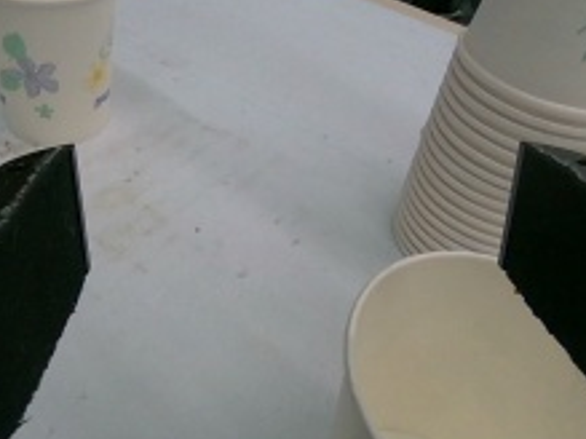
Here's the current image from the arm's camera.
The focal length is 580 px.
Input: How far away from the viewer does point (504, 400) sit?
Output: The scene depth at point (504, 400) is 17.3 cm.
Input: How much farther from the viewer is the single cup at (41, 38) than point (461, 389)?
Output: The depth offset of the single cup at (41, 38) relative to point (461, 389) is 6.2 cm.
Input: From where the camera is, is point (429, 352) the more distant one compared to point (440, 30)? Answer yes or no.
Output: no
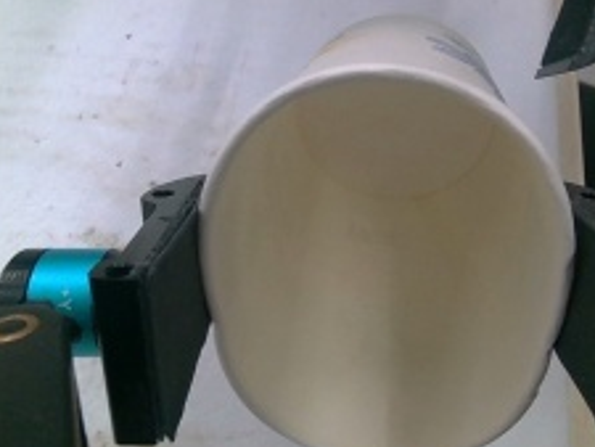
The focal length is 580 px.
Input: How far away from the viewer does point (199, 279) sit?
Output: The scene depth at point (199, 279) is 9.6 cm.
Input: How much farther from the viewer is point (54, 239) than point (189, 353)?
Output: The depth offset of point (54, 239) relative to point (189, 353) is 13.7 cm.
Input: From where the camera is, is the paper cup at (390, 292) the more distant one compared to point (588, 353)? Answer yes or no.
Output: yes
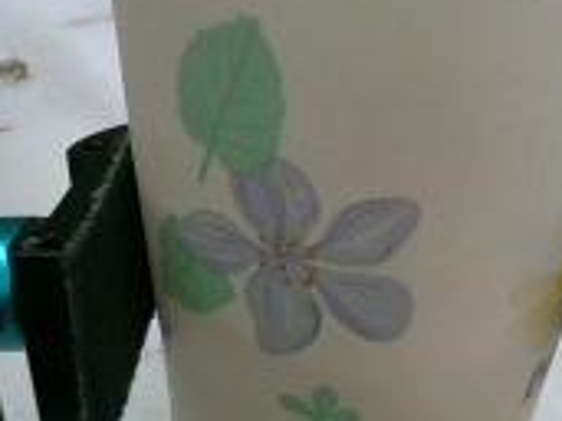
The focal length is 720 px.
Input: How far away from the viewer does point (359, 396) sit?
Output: The scene depth at point (359, 396) is 8.0 cm.
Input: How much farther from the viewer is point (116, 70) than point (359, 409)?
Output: The depth offset of point (116, 70) relative to point (359, 409) is 28.2 cm.
